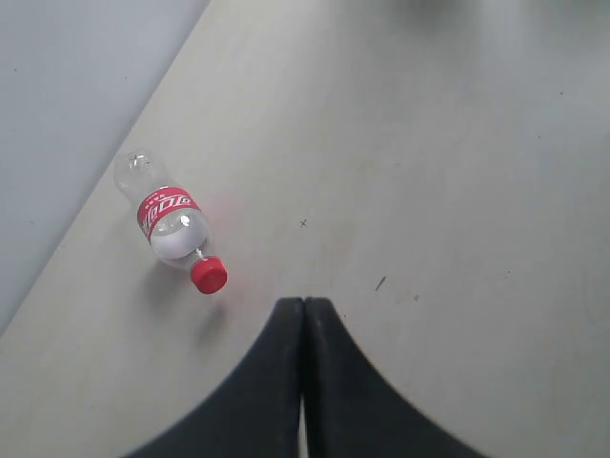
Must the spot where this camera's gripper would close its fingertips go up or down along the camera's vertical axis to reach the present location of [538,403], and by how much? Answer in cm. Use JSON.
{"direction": "down", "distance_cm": 8.7}

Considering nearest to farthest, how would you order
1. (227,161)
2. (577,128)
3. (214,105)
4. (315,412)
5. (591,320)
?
(315,412), (591,320), (577,128), (227,161), (214,105)

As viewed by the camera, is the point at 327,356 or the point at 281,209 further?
the point at 281,209

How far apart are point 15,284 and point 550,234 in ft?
2.155

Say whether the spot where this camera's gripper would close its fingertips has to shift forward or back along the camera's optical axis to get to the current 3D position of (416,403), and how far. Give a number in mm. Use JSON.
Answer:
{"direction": "forward", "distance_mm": 205}

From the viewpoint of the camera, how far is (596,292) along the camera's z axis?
0.994ft

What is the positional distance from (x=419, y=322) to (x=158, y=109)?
20.77 inches

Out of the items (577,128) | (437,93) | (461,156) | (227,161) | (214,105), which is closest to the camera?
(577,128)

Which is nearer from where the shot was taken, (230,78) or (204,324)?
(204,324)

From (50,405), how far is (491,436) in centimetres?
44.8

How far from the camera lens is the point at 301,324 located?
100 millimetres

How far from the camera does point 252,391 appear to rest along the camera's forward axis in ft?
0.246

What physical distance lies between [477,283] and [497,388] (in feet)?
0.238

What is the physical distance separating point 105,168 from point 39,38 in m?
0.196

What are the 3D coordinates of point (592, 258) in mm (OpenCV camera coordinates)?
(191, 33, 314)

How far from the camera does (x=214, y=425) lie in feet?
0.213

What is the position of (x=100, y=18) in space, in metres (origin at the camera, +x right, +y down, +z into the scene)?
(-0.290, -0.271, 0.678)

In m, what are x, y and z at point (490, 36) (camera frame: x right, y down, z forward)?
(0.179, -0.164, 0.453)

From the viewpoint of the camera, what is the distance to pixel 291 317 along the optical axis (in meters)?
0.103

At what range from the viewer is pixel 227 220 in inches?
20.24

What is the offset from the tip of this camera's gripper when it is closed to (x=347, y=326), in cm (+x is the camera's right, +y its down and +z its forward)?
(3.4, 6.4, 25.9)

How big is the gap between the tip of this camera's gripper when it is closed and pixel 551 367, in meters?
0.242

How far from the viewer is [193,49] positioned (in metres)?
0.753

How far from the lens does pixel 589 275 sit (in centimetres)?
31.0

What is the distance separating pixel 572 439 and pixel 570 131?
8.65 inches

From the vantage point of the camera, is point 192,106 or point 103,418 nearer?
point 103,418

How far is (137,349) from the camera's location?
484 millimetres
